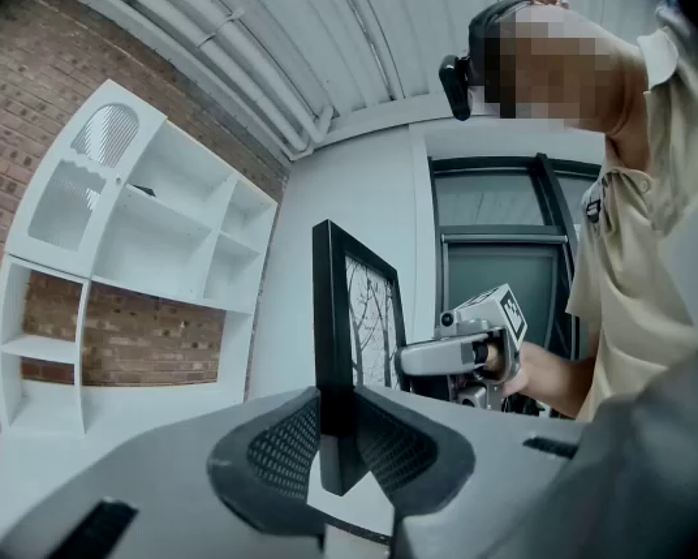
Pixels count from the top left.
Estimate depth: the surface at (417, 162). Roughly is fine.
48 inches
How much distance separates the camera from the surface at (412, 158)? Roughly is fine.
50 inches
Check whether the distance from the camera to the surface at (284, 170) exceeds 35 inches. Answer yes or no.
Yes
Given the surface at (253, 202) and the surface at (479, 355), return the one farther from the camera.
The surface at (253, 202)
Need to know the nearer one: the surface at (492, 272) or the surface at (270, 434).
The surface at (270, 434)
